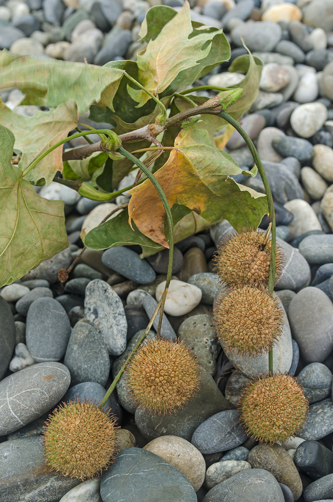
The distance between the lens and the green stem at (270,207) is 22.2 centimetres.
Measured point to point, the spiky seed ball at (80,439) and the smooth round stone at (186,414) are 5.5 centimetres apart.
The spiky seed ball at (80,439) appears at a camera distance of 19.6 centimetres.
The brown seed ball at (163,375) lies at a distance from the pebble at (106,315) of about 6.5 centimetres.
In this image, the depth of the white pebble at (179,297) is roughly 26.5 centimetres.
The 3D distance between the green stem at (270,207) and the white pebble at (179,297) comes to 7.0 centimetres.
